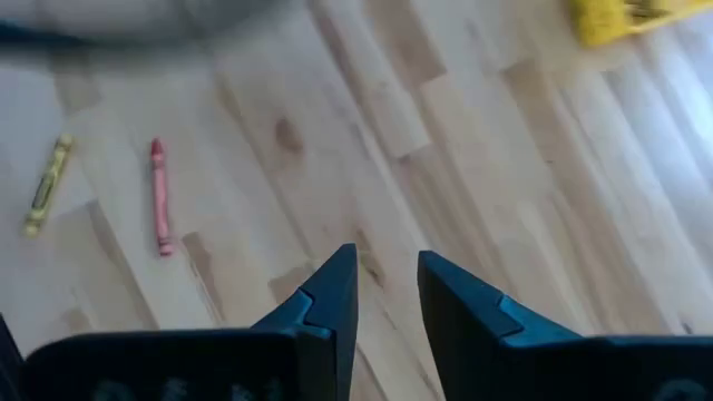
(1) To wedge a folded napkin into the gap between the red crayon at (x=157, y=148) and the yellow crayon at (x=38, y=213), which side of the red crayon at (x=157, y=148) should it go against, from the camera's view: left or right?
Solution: left
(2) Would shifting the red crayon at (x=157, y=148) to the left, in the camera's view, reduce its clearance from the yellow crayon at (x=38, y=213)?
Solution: yes
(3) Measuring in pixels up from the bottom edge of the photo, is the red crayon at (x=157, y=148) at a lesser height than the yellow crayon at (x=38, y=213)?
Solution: no
